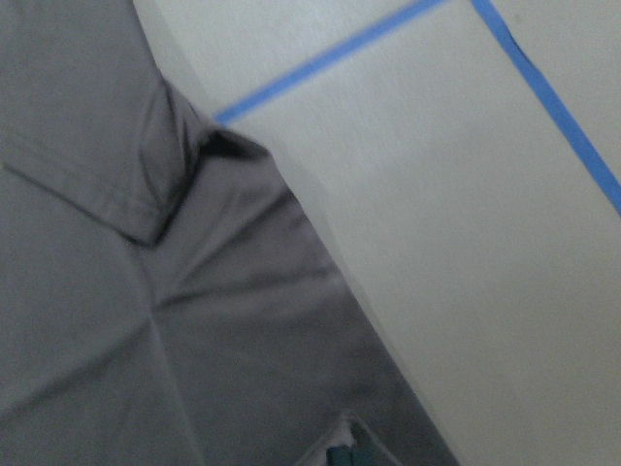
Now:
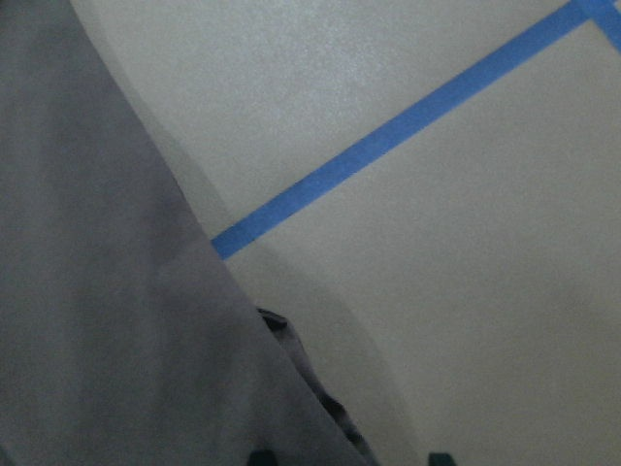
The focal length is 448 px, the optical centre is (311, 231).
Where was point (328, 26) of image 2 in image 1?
out of view
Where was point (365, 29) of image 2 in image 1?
out of view
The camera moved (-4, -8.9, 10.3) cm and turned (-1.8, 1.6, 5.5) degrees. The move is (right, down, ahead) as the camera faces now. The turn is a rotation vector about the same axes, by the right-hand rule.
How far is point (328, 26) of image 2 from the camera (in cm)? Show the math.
In image 1: out of view, so can't triangulate
Estimated depth ≈ 18.6 cm
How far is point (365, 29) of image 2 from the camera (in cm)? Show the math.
In image 1: out of view, so can't triangulate
Estimated depth ≈ 18.3 cm
